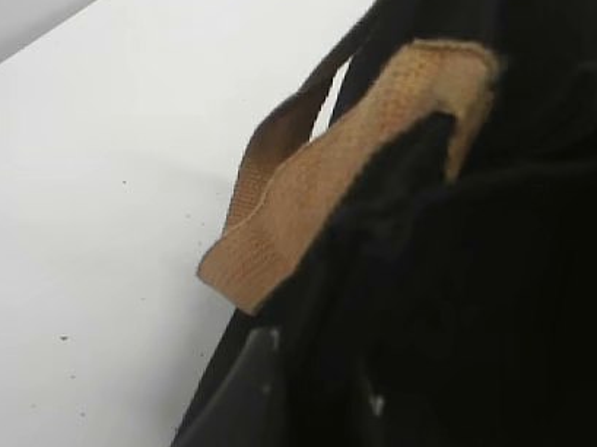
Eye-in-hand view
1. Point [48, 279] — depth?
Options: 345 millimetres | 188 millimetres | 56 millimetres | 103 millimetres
345 millimetres
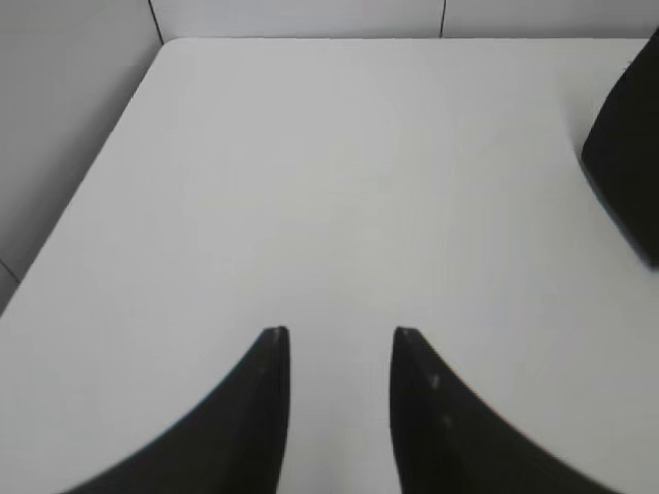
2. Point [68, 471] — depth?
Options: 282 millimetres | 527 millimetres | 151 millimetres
282 millimetres
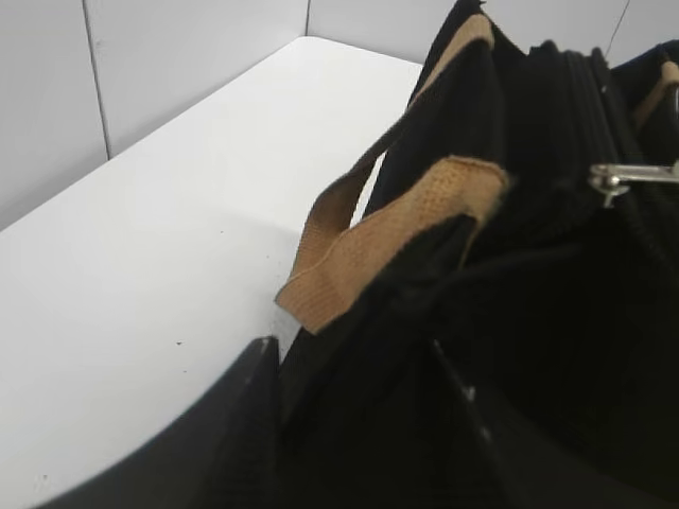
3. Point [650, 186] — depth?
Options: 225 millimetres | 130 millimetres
130 millimetres
